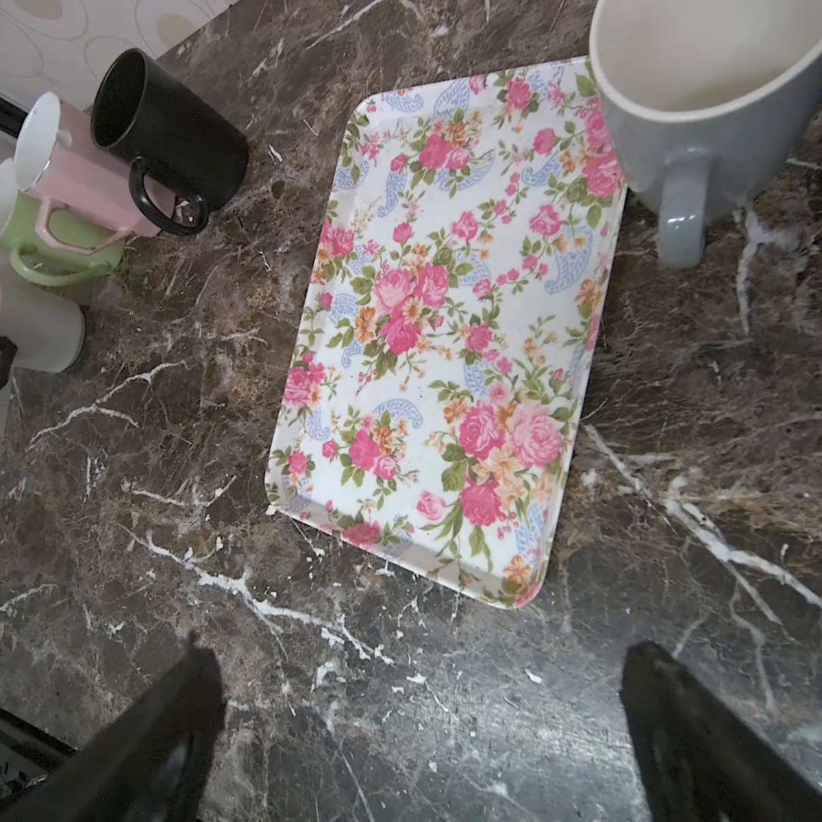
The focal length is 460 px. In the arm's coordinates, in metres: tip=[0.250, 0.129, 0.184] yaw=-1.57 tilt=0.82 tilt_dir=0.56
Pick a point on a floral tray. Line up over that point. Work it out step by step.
Floral tray: at (469, 232)
Going straight down, the gripper lands at: (585, 570)
Gap right in the image: about -0.057 m
Gap up in the image: about 0.196 m
Image right, in the arm's axes = (cos(yaw), sin(yaw)) = (cos(-1.57), sin(-1.57)) = (0.001, -1.000)
Image up, in the arm's axes = (-sin(yaw), cos(yaw)) = (1.000, 0.001)
Move = gap right * image right + gap up * image up = -0.057 * (0.001, -1.000) + 0.196 * (1.000, 0.001) = (0.196, 0.057) m
Target = tip + move = (0.250, 0.129) + (0.196, 0.057) = (0.446, 0.186) m
Distance to move = sqrt(0.196^2 + 0.057^2) = 0.204 m
Lined up already (within 0.02 m)? 0.204 >= 0.02, so no
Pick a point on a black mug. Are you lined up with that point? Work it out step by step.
Black mug: at (154, 124)
Going straight down, the gripper lands at: (585, 570)
Gap right in the image: about -0.286 m
Gap up in the image: about 0.309 m
Image right, in the arm's axes = (cos(yaw), sin(yaw)) = (cos(-1.57), sin(-1.57)) = (0.001, -1.000)
Image up, in the arm's axes = (-sin(yaw), cos(yaw)) = (1.000, 0.001)
Move = gap right * image right + gap up * image up = -0.286 * (0.001, -1.000) + 0.309 * (1.000, 0.001) = (0.309, 0.286) m
Target = tip + move = (0.250, 0.129) + (0.309, 0.286) = (0.559, 0.415) m
Distance to move = sqrt(0.309^2 + 0.286^2) = 0.421 m
Lined up (within 0.02 m)? 0.421 >= 0.02, so no
